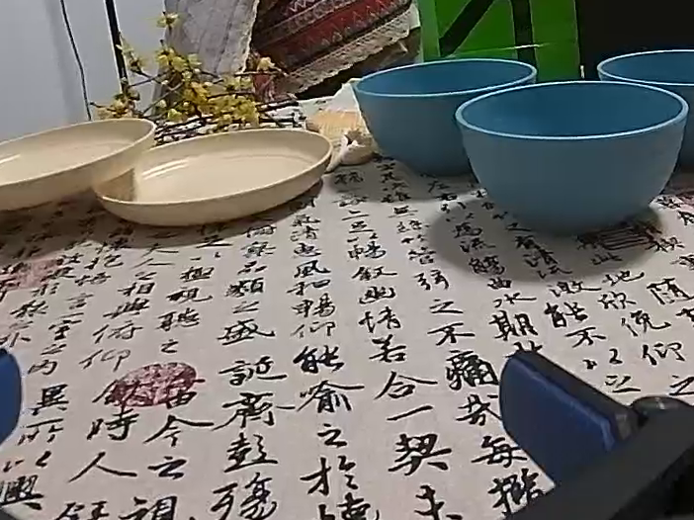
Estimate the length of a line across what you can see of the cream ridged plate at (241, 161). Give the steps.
Actual span ≈ 19.4 cm
Edges: (100, 199), (329, 158)
Span in the image = sqrt((329 - 100)^2 + (199 - 158)^2) = 233 px
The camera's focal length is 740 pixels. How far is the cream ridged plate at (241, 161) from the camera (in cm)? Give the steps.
Depth = focal length * actual span / span in the image = 740 * 19.4 / 233 = 61.6 cm
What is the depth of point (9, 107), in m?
1.82
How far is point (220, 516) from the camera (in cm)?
24.9
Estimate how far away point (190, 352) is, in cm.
37.1
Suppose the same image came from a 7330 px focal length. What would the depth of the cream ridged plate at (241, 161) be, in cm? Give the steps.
Depth = focal length * actual span / span in the image = 7330 * 19.4 / 233 = 610.3 cm
